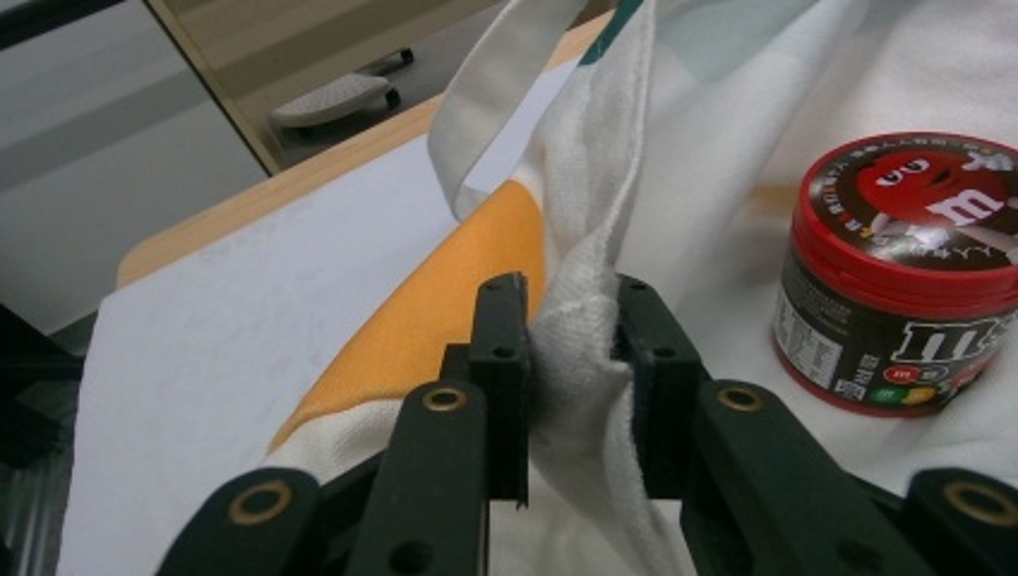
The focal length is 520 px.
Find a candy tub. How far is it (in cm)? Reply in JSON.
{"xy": [901, 277], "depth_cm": 13.5}
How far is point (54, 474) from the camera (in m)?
1.10
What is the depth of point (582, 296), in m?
0.09
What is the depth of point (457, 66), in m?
1.85
